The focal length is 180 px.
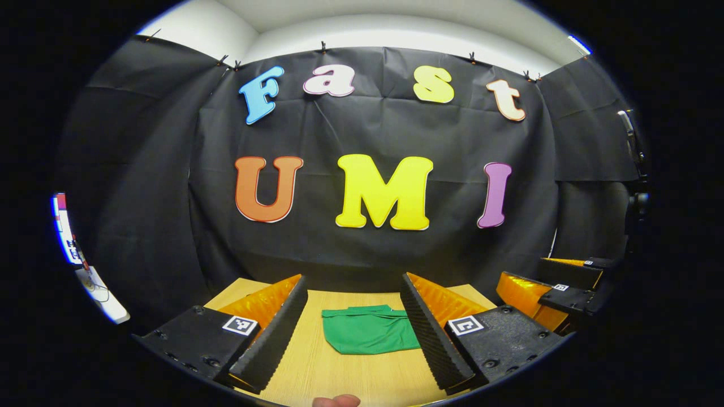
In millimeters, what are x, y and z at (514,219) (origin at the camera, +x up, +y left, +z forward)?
(-65, -633, 545)

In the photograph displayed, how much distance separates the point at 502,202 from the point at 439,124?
440mm

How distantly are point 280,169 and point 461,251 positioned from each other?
771 mm

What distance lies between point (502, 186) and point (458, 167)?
0.230 metres

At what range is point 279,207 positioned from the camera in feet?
1.926

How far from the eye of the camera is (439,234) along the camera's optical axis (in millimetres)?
620

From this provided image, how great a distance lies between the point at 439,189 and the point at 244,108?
0.868 m

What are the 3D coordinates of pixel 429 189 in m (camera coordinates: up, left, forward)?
(0.064, -0.242, 0.601)

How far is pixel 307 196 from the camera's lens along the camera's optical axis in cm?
58.9

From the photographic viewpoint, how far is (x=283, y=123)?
55.8 cm

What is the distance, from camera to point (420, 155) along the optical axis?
0.588 metres

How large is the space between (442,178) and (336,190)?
378 mm

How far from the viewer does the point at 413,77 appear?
0.538m

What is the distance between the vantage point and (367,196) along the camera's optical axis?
23.41 inches

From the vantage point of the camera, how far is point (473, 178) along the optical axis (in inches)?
23.46

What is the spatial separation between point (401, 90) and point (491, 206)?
2.053ft

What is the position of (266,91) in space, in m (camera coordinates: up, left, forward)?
(0.538, 0.391, 0.529)

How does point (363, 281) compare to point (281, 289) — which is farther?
point (363, 281)

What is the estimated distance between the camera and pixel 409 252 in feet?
2.041

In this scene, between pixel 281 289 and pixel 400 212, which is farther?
pixel 400 212
